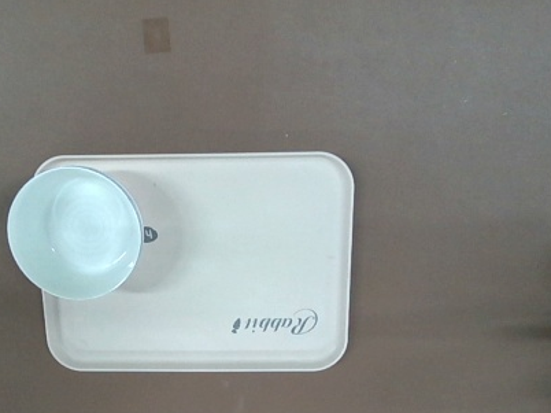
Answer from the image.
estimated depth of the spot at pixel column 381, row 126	20.3 inches
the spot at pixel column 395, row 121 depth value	20.3 inches
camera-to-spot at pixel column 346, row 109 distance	20.1 inches
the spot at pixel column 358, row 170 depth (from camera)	20.4 inches
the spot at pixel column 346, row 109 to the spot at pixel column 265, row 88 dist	3.0 inches
